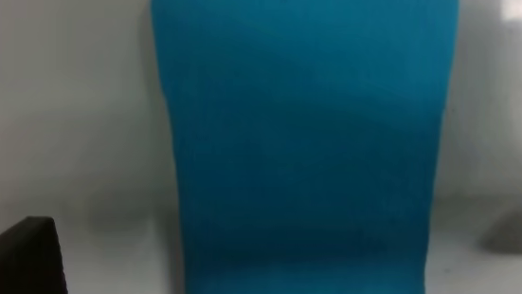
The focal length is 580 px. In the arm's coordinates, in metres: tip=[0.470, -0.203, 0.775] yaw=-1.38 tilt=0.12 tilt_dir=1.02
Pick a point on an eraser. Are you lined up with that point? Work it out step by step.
Eraser: pixel (300, 135)
Spot straight below the gripper: (303, 220)
Error right in the picture ≈ -0.001 m
Error up in the picture ≈ 0.028 m
Picture right, in the arm's axes = (cos(yaw), sin(yaw)) = (cos(-1.38), sin(-1.38)) = (0.190, -0.982)
Picture up, in the arm's axes = (-sin(yaw), cos(yaw)) = (0.982, 0.190)
Move = error right * picture right + error up * picture up = -0.001 * (0.190, -0.982) + 0.028 * (0.982, 0.190) = (0.027, 0.006) m
New position = tip + move = (0.470, -0.203) + (0.027, 0.006) = (0.497, -0.197) m
Length of the move = sqrt(0.027^2 + 0.006^2) = 0.028 m
Lined up (within 0.02 m)? 0.028 >= 0.02, so no
